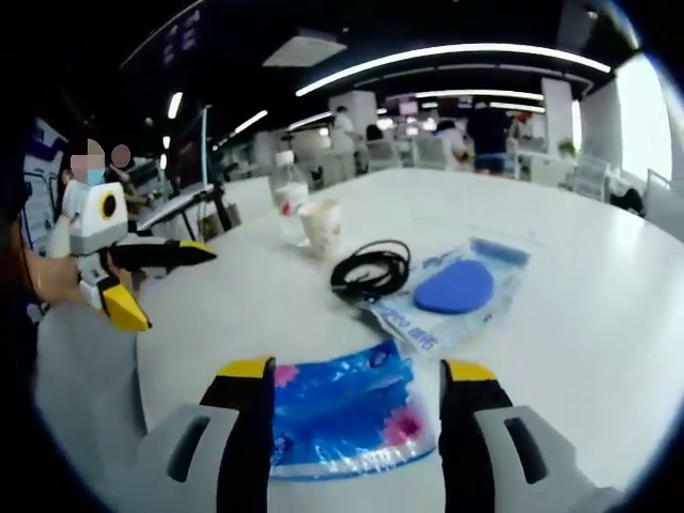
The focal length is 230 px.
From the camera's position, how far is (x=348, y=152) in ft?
11.178

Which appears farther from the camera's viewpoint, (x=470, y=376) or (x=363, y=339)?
(x=363, y=339)

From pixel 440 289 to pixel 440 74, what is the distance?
19.484ft

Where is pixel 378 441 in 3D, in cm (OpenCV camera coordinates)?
(1.7, 12.4, 11.7)

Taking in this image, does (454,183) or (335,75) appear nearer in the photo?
(454,183)

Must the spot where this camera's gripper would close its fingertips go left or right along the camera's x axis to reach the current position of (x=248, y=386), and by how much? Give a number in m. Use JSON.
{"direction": "left", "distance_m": 0.054}

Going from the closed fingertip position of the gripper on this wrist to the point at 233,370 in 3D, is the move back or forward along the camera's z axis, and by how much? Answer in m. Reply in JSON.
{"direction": "back", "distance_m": 0.045}

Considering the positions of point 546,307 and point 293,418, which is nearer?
point 293,418

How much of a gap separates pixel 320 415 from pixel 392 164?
3288 mm

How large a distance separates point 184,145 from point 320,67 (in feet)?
14.413

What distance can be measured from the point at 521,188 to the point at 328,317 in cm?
77.0

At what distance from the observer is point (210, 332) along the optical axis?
240 millimetres

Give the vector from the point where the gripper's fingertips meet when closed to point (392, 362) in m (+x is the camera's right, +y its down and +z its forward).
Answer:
(0.019, 0.025, 0.036)

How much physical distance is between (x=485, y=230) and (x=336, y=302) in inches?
11.99

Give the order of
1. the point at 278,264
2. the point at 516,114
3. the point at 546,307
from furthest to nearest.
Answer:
the point at 516,114 → the point at 278,264 → the point at 546,307

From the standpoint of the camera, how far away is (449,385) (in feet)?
0.257

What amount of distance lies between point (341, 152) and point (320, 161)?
0.974 meters

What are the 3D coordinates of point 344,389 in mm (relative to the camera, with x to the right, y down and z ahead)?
(-7, 98, 152)

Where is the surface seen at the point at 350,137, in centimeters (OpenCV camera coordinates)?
(-6.1, -198.5, 327.4)

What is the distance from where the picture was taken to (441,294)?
0.230 meters

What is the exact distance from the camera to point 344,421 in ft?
0.412

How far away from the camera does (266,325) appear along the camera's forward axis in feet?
0.805

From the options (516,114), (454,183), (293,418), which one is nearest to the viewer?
(293,418)

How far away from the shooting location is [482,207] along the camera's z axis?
46.8 cm

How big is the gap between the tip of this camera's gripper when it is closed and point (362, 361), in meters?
0.059

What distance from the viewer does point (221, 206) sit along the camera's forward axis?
2.344 feet

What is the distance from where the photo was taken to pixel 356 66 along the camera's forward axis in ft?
10.535
